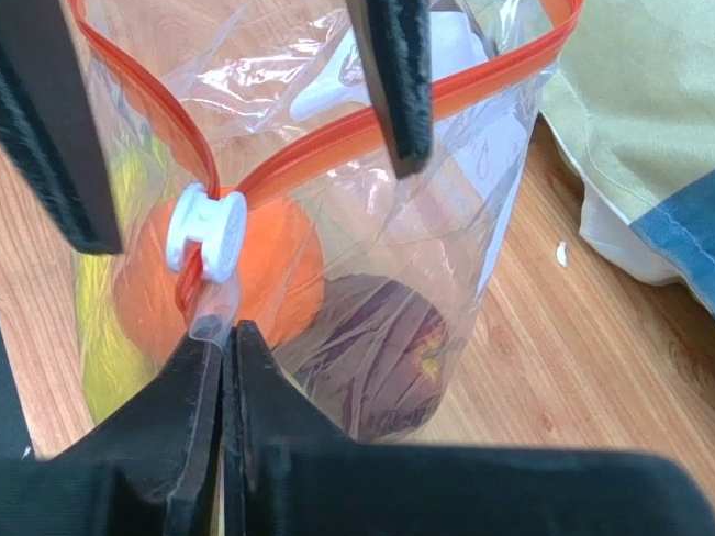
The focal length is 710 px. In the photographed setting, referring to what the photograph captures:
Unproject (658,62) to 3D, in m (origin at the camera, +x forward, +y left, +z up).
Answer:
(0.406, -0.155, 0.109)

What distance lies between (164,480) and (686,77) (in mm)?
395

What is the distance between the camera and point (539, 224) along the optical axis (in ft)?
1.55

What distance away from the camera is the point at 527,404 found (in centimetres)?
41.3

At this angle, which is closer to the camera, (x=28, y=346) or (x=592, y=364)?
(x=28, y=346)

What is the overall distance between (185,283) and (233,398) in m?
0.02

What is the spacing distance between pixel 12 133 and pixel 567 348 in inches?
15.33

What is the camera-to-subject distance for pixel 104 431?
0.09 m

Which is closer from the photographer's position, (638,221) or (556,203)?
(638,221)

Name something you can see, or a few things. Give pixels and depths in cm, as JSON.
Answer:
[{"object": "slider", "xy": [209, 234], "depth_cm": 11.1}]

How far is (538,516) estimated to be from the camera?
3.5cm

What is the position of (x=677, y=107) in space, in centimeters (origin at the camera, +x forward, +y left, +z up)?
(40.0, -16.1, 8.3)

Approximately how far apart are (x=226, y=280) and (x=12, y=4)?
5.3 centimetres

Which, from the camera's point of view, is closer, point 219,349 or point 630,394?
point 219,349

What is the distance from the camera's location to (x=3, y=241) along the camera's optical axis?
0.38m

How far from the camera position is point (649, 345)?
44.9cm

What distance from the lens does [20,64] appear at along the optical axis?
0.09m

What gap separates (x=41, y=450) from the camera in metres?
0.33
